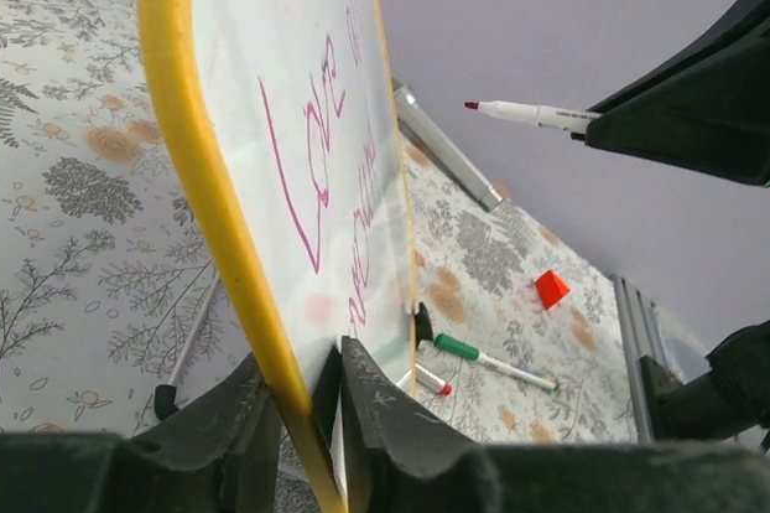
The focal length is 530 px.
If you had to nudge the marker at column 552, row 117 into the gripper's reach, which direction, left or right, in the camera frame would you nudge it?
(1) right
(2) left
(2) left
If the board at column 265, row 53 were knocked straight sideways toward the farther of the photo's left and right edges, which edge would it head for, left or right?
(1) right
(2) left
(1) right
